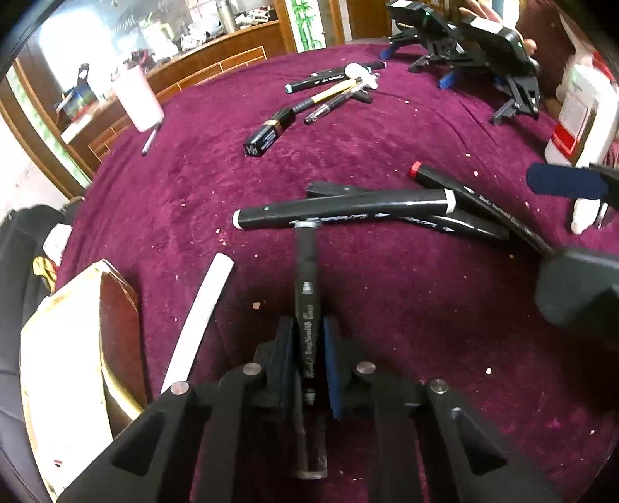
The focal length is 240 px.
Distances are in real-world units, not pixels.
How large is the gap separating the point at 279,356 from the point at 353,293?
0.207ft

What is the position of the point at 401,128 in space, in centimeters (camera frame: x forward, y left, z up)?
(20.4, -9.5, 13.6)

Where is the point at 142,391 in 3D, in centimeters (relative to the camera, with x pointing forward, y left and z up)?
(11.1, 11.0, -8.7)

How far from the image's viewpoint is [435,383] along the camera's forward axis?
2.58 inches

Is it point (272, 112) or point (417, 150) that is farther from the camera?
point (272, 112)

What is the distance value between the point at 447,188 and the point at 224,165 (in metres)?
0.20

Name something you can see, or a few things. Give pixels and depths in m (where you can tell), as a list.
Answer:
- black marker (307,295): 0.123 m
- box (57,348)
- cloth (387,128): 0.206 m
- white marker (200,316): 0.127 m
- crosswise marker (343,211): 0.141 m

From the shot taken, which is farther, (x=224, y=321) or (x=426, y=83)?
(x=426, y=83)

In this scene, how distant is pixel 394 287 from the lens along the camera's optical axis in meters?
0.13

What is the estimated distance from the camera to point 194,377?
4.82 inches

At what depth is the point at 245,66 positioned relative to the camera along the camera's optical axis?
0.41 m

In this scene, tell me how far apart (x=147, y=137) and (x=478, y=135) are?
51.5cm

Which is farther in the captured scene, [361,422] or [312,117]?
[312,117]

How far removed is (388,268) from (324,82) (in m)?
0.31

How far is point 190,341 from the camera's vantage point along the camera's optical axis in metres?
0.12

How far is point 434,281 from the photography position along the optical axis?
129 mm

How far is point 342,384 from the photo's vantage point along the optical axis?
7.3cm

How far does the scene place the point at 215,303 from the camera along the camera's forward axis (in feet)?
0.44
